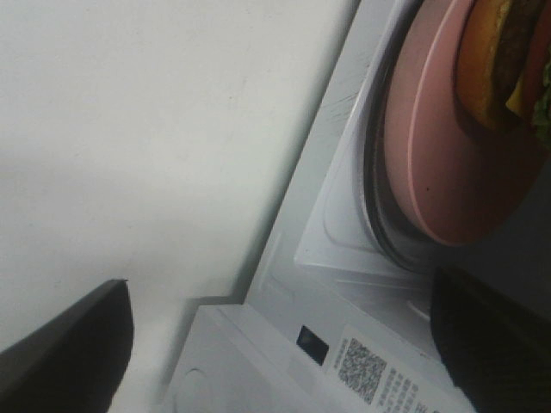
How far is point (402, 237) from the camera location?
1.034 feet

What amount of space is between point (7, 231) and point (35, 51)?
3.32 inches

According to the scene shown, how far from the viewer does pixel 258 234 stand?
0.977 ft

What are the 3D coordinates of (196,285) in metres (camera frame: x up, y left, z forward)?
(-0.062, 0.052, 0.283)

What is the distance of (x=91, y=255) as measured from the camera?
233 mm

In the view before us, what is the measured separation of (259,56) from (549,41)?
0.538ft

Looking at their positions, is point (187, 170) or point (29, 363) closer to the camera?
point (29, 363)

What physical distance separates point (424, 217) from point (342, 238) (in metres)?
0.06

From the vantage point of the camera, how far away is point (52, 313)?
0.288 ft

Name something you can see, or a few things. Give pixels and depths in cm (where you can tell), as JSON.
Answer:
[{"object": "plate", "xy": [439, 155]}, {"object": "burger", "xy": [504, 60], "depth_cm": 27.0}]

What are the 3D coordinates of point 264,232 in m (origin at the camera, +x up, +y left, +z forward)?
(-0.029, 0.008, 0.300)

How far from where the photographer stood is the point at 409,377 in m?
0.17

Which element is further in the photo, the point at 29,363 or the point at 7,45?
the point at 7,45

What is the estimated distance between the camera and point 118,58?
20.9cm

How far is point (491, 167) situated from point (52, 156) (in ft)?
1.02

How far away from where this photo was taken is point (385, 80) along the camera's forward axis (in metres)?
0.26

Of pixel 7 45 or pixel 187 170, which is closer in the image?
pixel 7 45

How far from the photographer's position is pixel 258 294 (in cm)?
26.9
